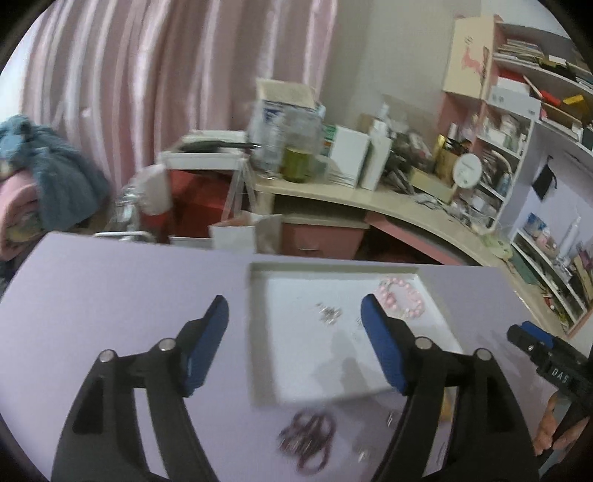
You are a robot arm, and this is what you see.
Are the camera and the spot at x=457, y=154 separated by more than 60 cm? yes
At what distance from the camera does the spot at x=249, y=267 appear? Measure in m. 0.299 m
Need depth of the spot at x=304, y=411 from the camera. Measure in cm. 17.7 cm
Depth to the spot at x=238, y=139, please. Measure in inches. 27.7 in
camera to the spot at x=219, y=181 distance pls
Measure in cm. 70.6 cm
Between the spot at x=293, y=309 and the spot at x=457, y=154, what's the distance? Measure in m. 1.091 m
